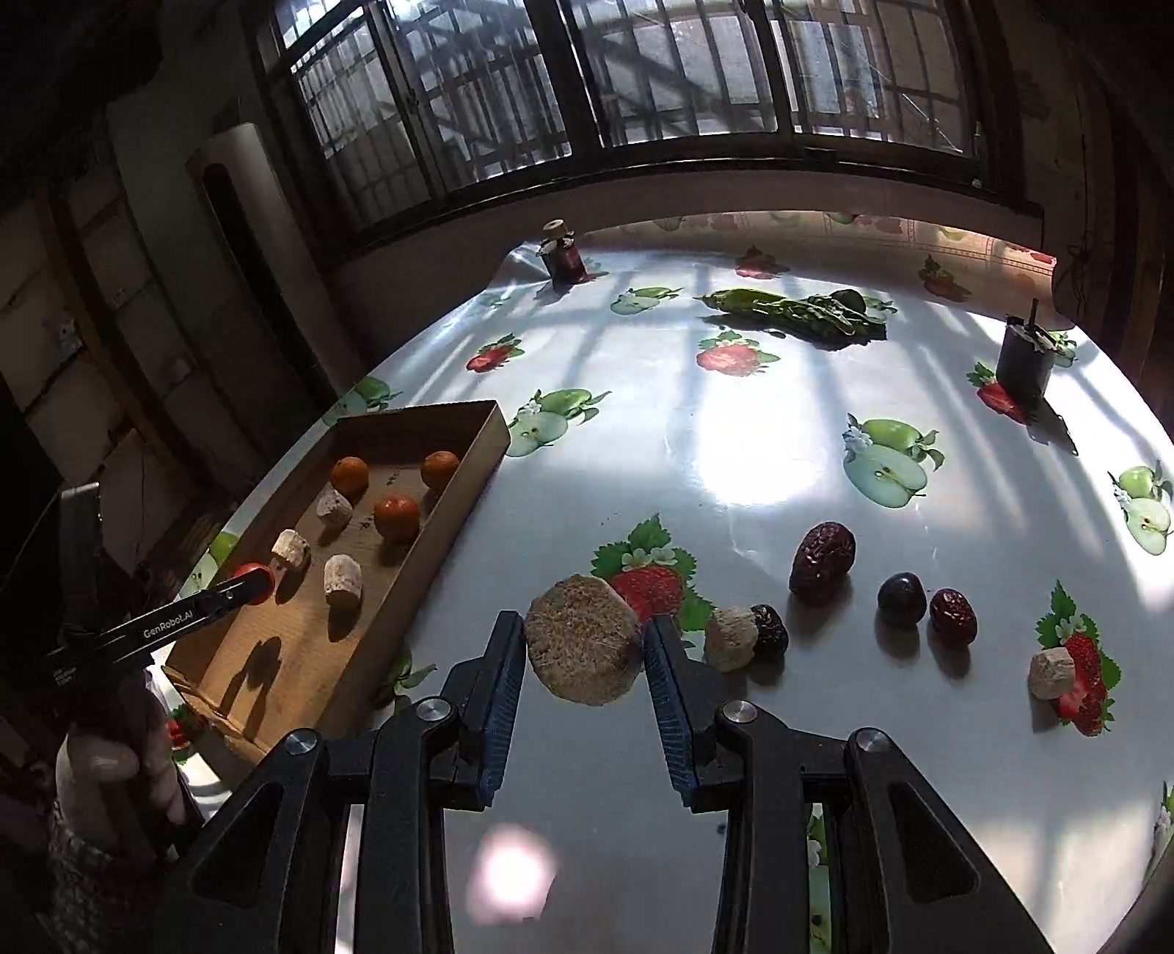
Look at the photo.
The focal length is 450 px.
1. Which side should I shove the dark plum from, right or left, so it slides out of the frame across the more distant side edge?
Right
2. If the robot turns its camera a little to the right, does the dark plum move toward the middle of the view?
Yes
